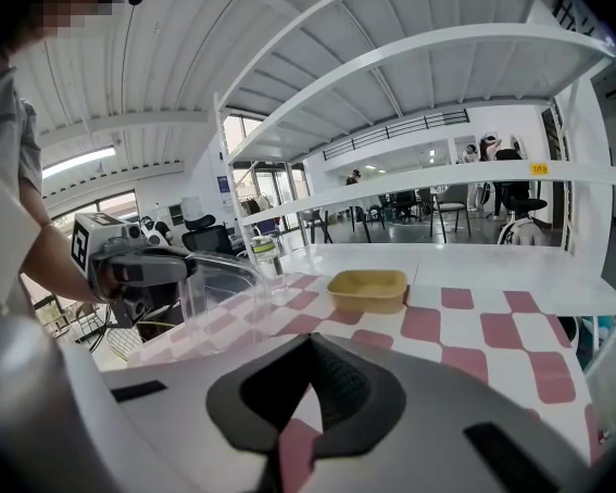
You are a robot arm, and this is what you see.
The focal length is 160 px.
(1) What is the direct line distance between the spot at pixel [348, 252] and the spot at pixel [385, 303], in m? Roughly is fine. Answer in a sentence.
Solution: As the crow flies, the spot at pixel [348, 252] to the spot at pixel [385, 303] is 0.8 meters.
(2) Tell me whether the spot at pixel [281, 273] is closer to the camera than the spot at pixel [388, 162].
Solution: yes
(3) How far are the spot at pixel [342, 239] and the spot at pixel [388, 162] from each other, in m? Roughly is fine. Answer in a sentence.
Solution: The actual distance between the spot at pixel [342, 239] and the spot at pixel [388, 162] is close to 4.5 meters.
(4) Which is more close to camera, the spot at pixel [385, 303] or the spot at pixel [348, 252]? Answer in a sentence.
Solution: Between the spot at pixel [385, 303] and the spot at pixel [348, 252], the one more in the foreground is the spot at pixel [385, 303].
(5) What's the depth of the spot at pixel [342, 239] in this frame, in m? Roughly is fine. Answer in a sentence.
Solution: The photo places the spot at pixel [342, 239] at a depth of 3.0 meters.
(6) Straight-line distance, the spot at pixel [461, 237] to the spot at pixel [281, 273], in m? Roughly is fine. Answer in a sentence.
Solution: In the real scene, the spot at pixel [461, 237] and the spot at pixel [281, 273] are separated by 2.5 meters, point to point.
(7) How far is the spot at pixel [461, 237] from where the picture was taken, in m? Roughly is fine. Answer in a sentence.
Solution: Seen from the camera, the spot at pixel [461, 237] lies at a depth of 1.7 meters.
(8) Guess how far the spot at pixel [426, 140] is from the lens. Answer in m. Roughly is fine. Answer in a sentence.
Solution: The estimated depth of the spot at pixel [426, 140] from the camera is 4.1 meters.
